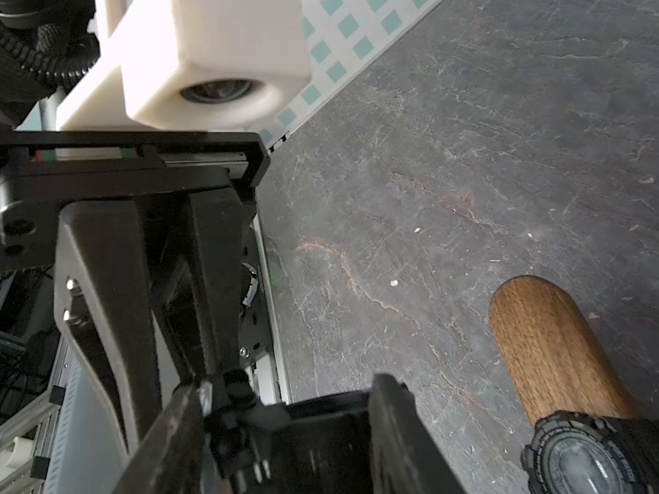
### What's the sideways correction so the jaws line up with the chunky black watch near (606,467)?
Right 15.3 centimeters

### would 10 centimeters of forward travel leave the gripper short of the chunky black watch near (606,467)
Answer yes or no.
No

### on the wrist cam picture how far up or down is the chunky black watch near (606,467) from where the fingers aim
Down 10.6 centimeters

